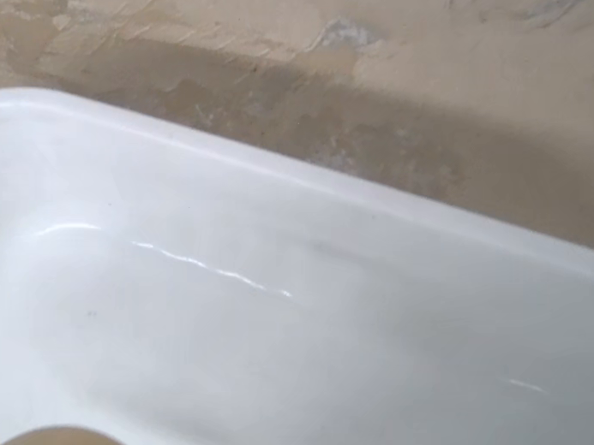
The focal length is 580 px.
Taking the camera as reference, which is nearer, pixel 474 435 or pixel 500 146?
pixel 474 435

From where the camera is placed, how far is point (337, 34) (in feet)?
0.772

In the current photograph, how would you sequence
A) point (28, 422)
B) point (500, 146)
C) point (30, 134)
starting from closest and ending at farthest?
point (30, 134), point (28, 422), point (500, 146)

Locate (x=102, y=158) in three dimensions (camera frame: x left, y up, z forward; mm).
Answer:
(57, 17, 160)

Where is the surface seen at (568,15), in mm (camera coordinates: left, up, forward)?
(-93, 69, 241)

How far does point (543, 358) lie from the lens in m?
0.175

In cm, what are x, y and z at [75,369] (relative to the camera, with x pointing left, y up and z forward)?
(7.6, -4.7, 18.5)

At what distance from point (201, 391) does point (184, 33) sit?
0.133 m

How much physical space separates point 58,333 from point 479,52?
0.587 feet

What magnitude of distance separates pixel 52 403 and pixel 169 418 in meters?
0.041

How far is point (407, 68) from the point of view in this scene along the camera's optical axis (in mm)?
232

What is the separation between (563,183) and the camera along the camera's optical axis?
220 mm

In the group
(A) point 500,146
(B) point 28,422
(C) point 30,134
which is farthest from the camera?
(A) point 500,146

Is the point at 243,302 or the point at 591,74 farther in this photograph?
the point at 591,74

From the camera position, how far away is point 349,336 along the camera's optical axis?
0.194 metres

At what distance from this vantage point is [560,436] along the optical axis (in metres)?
0.189

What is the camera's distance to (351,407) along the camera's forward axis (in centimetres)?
18.9

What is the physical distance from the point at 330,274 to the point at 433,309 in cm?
2.9

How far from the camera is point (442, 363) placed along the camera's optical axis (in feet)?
0.632

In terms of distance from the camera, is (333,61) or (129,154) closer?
(129,154)

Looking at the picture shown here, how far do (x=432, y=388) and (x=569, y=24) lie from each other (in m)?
0.135

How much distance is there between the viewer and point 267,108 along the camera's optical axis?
0.735 feet

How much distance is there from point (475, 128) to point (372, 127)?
0.113 feet
